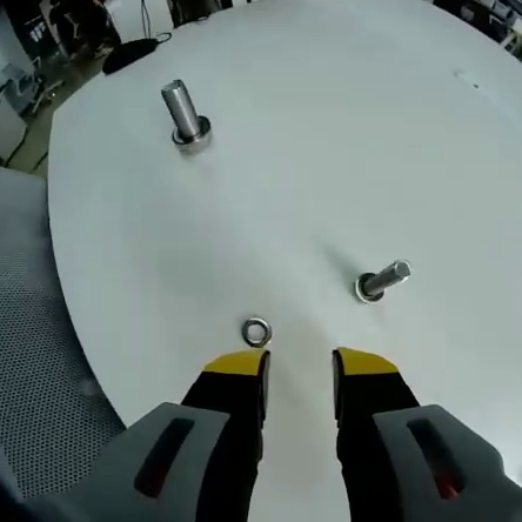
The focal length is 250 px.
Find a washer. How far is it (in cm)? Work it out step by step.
Pixel: (255, 333)
Endpoints: (241, 332), (272, 332)
Apparent span = 272 - 241 = 31 px
Physical span ≈ 1.9 cm
Depth = focal length * physical span / apparent span = 250 * 1.9 / 31 = 15.3 cm
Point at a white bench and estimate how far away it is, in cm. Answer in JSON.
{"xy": [389, 134], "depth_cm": 20.1}
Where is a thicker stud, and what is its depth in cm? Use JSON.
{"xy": [181, 111], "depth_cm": 15.4}
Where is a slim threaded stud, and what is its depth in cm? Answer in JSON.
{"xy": [382, 279], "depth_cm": 11.7}
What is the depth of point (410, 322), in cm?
14.8
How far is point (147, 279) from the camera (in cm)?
15.8
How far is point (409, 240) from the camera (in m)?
0.167
